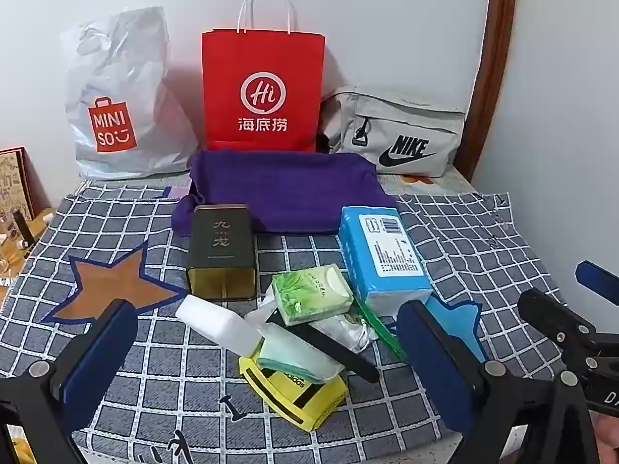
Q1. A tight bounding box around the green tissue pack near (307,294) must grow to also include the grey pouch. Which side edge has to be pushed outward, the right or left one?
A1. Right.

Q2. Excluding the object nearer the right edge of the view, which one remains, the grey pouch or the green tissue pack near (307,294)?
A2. The green tissue pack.

